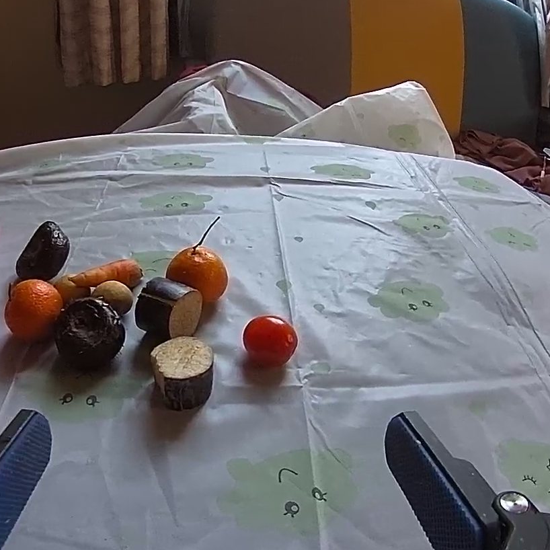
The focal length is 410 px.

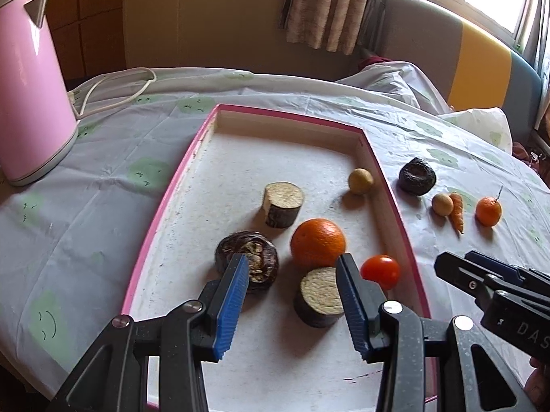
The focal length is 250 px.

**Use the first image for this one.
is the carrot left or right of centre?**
left

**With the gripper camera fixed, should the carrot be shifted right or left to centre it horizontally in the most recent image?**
left

